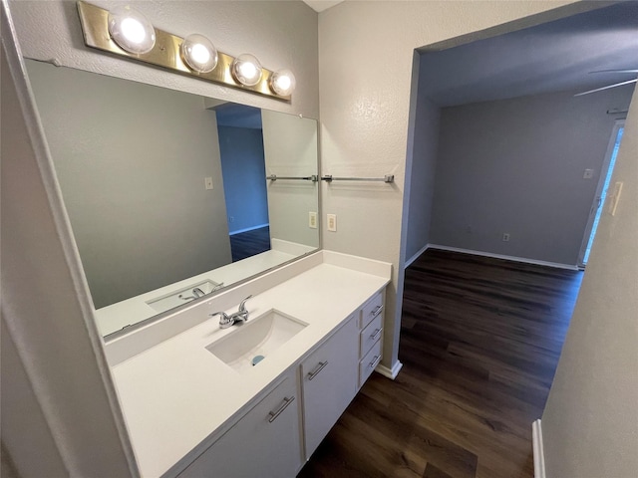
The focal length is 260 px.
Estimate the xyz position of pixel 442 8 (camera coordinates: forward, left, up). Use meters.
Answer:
(1.21, -0.58, 1.09)

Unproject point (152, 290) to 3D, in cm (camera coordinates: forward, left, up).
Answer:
(115, 75, -23)

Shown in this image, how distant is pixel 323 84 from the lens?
167 centimetres

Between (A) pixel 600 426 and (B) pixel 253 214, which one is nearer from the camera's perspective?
(A) pixel 600 426

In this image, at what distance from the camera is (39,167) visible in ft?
0.92

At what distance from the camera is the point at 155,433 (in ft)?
2.44

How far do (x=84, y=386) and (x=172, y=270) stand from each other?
3.23 feet

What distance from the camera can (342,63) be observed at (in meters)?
1.57

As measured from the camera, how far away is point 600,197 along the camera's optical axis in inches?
131

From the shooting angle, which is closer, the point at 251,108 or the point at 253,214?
the point at 251,108

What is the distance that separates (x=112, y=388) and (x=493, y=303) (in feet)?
11.1

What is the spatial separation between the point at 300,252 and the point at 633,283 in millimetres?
1523

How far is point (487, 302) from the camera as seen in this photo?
2877 millimetres

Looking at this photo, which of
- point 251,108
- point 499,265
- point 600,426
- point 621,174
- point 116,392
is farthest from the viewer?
point 499,265

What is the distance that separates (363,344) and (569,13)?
1.79 metres

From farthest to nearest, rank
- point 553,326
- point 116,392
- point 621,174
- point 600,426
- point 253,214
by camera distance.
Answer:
point 553,326
point 253,214
point 621,174
point 600,426
point 116,392

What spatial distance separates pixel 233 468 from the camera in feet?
2.78

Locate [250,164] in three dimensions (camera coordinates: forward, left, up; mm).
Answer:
(1533, 407, 443)

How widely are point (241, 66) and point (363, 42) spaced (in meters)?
0.73

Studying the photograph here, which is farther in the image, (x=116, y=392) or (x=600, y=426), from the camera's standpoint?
(x=600, y=426)

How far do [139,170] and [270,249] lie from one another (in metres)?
0.86

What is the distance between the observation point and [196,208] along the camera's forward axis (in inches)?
51.4

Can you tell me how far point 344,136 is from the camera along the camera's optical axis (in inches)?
65.1
